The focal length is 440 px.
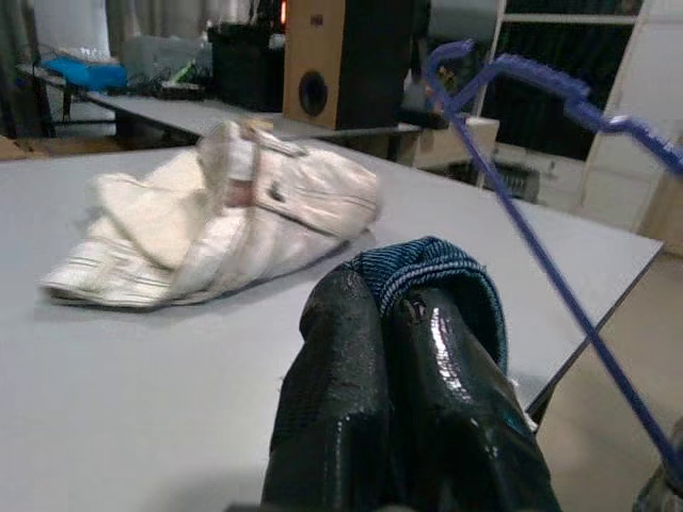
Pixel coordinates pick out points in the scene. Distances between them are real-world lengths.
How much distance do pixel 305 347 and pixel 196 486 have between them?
0.177 m

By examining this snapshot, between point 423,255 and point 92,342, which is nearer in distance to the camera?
point 423,255

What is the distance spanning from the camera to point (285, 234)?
1.332 ft

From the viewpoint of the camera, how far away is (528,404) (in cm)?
28.7

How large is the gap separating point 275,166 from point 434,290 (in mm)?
379

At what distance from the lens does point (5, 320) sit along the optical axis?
29.9 centimetres

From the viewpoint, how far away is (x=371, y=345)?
0.222ft

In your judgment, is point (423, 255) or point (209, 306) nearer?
point (423, 255)

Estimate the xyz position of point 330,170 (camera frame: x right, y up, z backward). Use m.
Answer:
(-0.017, 0.091, -0.458)

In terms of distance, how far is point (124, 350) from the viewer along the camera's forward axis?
28.7 centimetres

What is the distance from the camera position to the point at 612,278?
1.564ft

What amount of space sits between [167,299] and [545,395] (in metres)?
0.287

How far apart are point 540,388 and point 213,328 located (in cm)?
23.7

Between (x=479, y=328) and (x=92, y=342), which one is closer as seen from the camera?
(x=479, y=328)

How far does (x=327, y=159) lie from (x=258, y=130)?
8.0 centimetres

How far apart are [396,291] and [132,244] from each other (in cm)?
35.5

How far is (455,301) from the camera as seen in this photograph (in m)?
0.090

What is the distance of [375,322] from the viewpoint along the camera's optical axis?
0.074 m

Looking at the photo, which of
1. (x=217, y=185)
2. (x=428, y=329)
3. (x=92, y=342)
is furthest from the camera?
(x=217, y=185)

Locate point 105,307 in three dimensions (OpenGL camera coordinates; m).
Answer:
(-0.181, -0.039, -0.324)

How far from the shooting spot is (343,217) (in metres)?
0.451

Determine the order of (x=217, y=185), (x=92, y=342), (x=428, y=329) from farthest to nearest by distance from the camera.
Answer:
(x=217, y=185) → (x=92, y=342) → (x=428, y=329)

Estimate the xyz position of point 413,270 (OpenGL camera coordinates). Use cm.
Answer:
(1.3, -0.3, -8.7)
